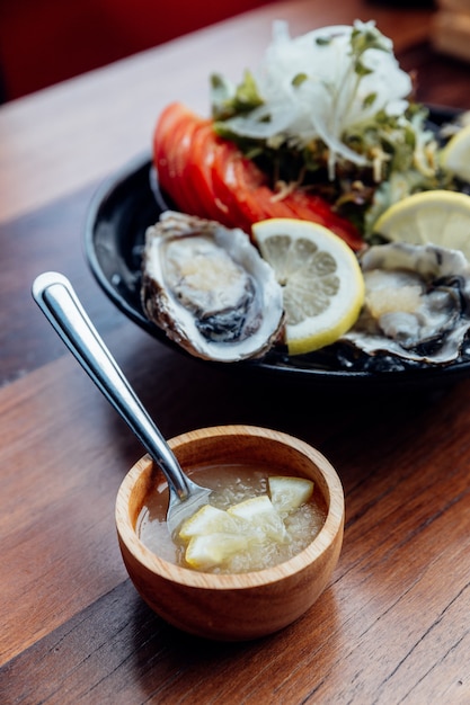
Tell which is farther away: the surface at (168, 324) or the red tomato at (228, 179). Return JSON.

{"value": "red tomato at (228, 179)"}

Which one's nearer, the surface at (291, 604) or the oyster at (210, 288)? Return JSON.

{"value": "surface at (291, 604)"}

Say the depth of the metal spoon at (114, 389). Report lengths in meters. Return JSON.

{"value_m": 0.476}

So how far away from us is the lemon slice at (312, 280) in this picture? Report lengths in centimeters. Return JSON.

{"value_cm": 53.3}

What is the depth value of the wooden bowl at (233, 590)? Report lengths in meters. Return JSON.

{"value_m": 0.418}

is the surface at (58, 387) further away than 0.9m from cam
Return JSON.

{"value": false}

